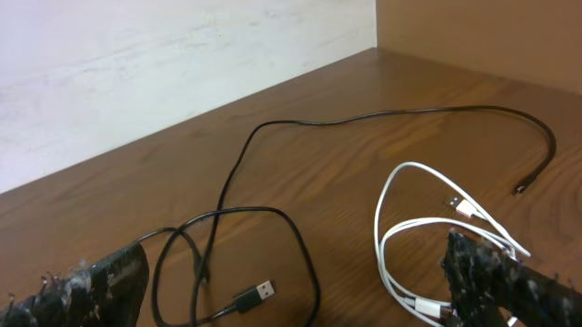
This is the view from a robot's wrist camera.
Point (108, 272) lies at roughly 7.6 cm from the camera.
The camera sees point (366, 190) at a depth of 33.7 cm.
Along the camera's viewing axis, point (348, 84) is 57.7 cm out.
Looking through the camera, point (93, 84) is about 48.3 cm away.
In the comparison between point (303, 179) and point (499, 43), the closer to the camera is point (303, 179).
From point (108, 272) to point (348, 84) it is 55.5 cm.
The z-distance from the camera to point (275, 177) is 38.7 cm.
